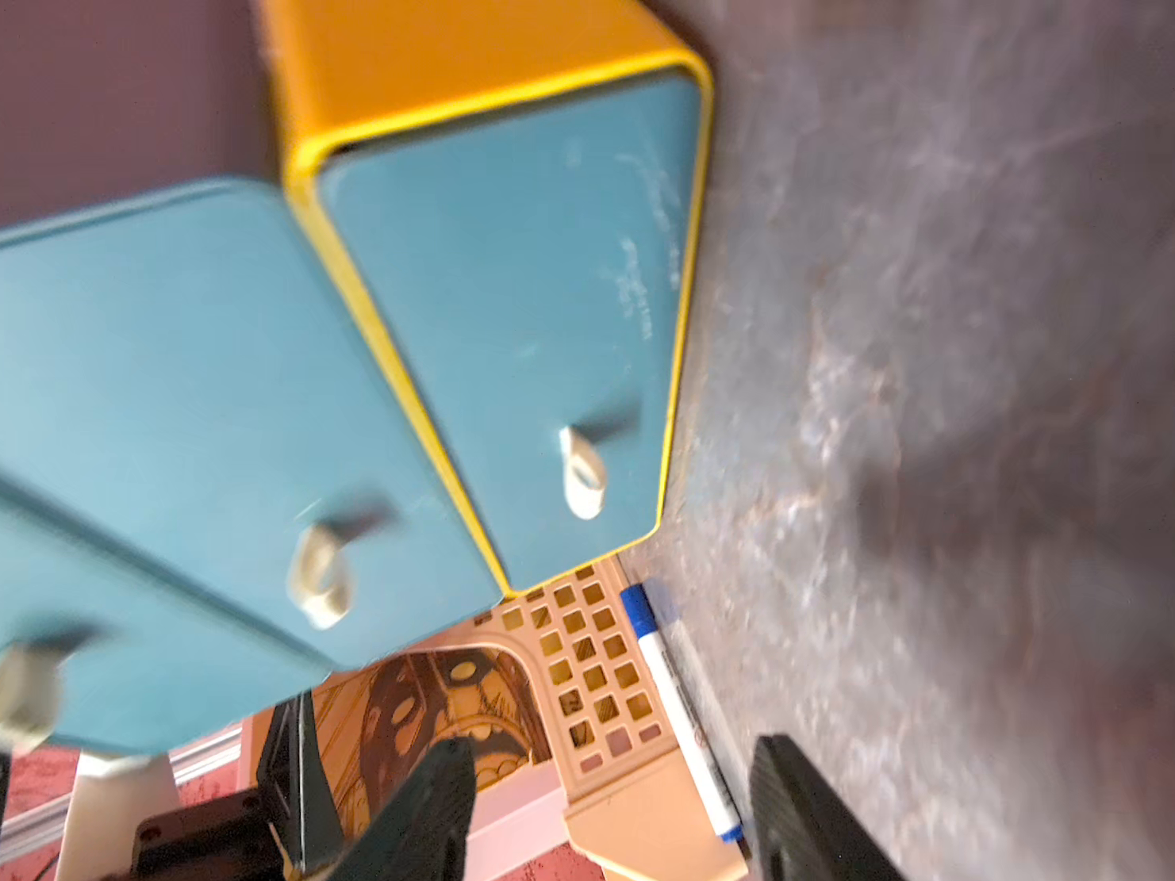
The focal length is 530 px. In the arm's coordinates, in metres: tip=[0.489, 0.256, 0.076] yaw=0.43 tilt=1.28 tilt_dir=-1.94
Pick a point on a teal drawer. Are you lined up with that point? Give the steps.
Teal drawer: at (129, 351)
Going straight down, the gripper lands at: (900, 625)
Offset right in the image: about -0.089 m
Offset up in the image: about 0.030 m
Image right, in the arm's axes = (cos(yaw), sin(yaw)) = (cos(0.43), sin(0.43)) = (0.909, 0.417)
Image up, in the arm's axes = (-sin(yaw), cos(yaw)) = (-0.417, 0.909)
Move = offset right * image right + offset up * image up = -0.089 * (0.909, 0.417) + 0.030 * (-0.417, 0.909) = (-0.093, -0.010) m
Goal = tip + move = (0.489, 0.256) + (-0.093, -0.010) = (0.396, 0.246) m
Length of the move = sqrt((-0.093)^2 + (-0.010)^2) = 0.094 m
Lined up (within 0.02 m)? 0.094 >= 0.02, so no
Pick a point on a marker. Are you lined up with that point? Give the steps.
Marker: at (685, 725)
Going straight down, the gripper lands at: (900, 625)
Offset right in the image: about 0.024 m, ignoring height (the point only appears left of the landing spot because of the viewpoint)
Offset up in the image: about -0.248 m
Image right, in the arm's axes = (cos(yaw), sin(yaw)) = (cos(0.43), sin(0.43)) = (0.909, 0.417)
Image up, in the arm's axes = (-sin(yaw), cos(yaw)) = (-0.417, 0.909)
Move = offset right * image right + offset up * image up = 0.024 * (0.909, 0.417) + (-0.248) * (-0.417, 0.909) = (0.125, -0.215) m
Goal = tip + move = (0.489, 0.256) + (0.125, -0.215) = (0.614, 0.041) m
Length of the move = sqrt(0.125^2 + (-0.215)^2) = 0.249 m
Lined up (within 0.02 m)? 0.249 >= 0.02, so no
